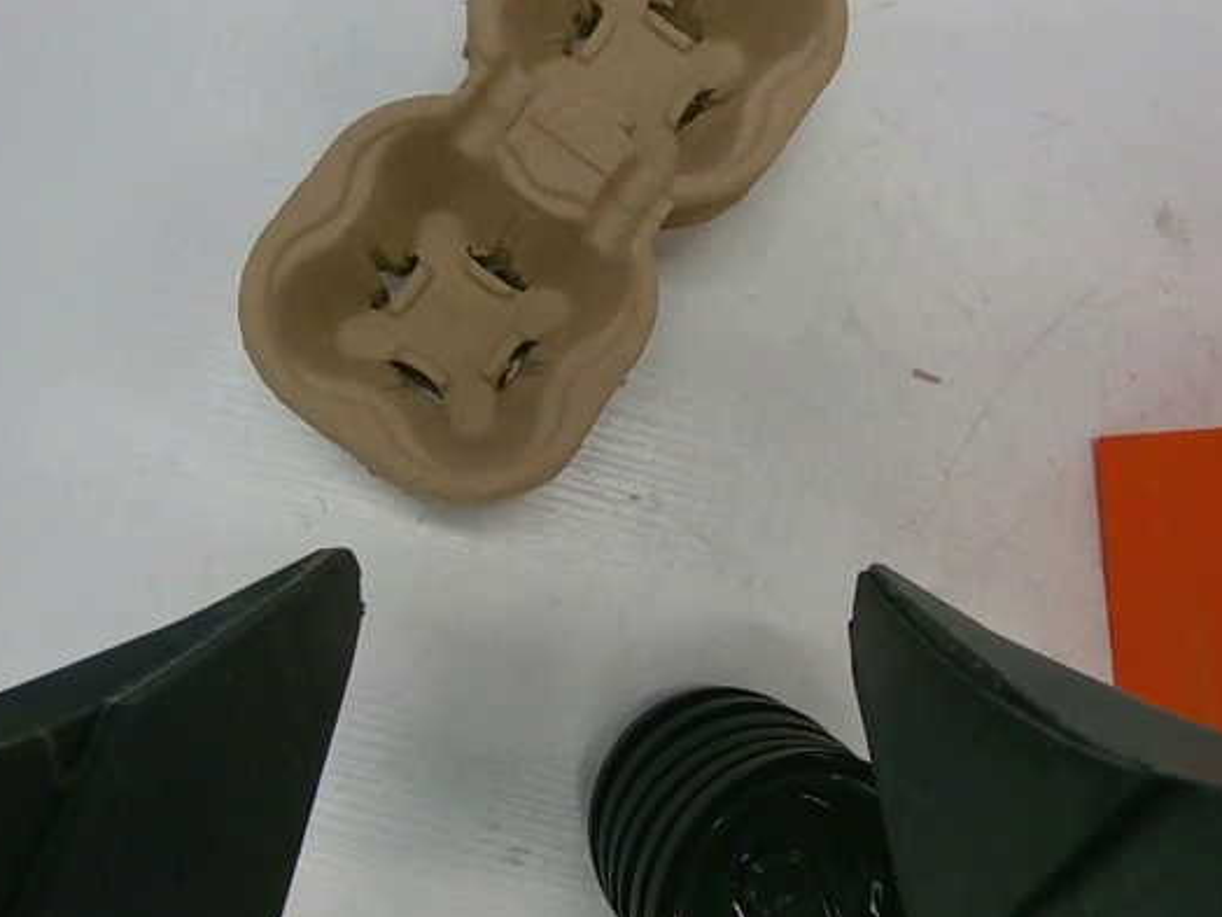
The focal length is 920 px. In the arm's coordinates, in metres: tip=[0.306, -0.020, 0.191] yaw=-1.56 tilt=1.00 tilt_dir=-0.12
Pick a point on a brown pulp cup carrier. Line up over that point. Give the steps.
Brown pulp cup carrier: pixel (453, 285)
Spot straight below the gripper: (530, 571)
Gap right in the image: about -0.029 m
Gap up in the image: about 0.092 m
Image right, in the arm's axes = (cos(yaw), sin(yaw)) = (cos(-1.56), sin(-1.56)) = (0.011, -1.000)
Image up, in the arm's axes = (-sin(yaw), cos(yaw)) = (1.000, 0.011)
Move = gap right * image right + gap up * image up = -0.029 * (0.011, -1.000) + 0.092 * (1.000, 0.011) = (0.092, 0.030) m
Goal = tip + move = (0.306, -0.020) + (0.092, 0.030) = (0.398, 0.010) m
Distance to move = sqrt(0.092^2 + 0.030^2) = 0.097 m
Lined up before moving (within 0.02 m)? 0.097 >= 0.02, so no
